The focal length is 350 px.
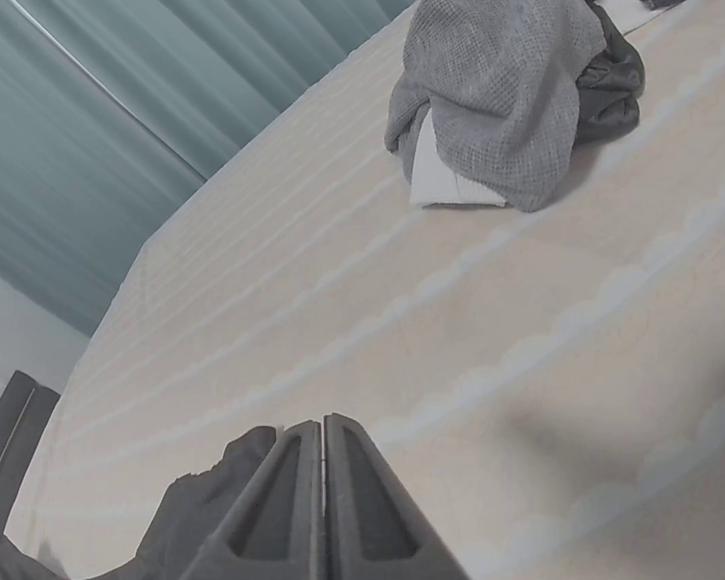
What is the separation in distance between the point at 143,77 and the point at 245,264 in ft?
3.913

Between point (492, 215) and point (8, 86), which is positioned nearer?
point (492, 215)

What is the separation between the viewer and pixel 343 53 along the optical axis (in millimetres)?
1127

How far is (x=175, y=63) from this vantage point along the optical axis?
1050 mm

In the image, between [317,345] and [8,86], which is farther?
[8,86]

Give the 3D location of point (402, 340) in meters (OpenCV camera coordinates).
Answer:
(0.026, 0.032, 0.225)

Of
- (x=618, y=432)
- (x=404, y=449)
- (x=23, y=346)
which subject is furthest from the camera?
(x=23, y=346)

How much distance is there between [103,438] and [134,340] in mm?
220

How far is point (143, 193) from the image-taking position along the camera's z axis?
4.599ft

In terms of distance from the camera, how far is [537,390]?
15.9cm

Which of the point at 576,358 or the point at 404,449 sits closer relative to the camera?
the point at 576,358

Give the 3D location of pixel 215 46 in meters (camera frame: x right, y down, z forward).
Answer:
(-0.524, -0.886, 1.036)

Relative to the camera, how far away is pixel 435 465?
16.8cm

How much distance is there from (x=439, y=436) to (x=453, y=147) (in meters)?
0.165

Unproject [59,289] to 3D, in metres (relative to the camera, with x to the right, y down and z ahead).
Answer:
(-1.881, 0.056, 1.745)

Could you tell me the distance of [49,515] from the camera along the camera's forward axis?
40.3 centimetres

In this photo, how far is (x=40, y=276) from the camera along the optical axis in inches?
64.91

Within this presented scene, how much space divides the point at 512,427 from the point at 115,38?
1.610 m

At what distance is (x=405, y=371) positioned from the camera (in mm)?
211

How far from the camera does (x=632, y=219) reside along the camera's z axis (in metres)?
0.166

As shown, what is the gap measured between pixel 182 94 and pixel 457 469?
58.21 inches

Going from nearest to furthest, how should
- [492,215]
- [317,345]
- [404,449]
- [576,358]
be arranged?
[576,358]
[404,449]
[492,215]
[317,345]

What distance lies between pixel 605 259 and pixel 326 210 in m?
0.295
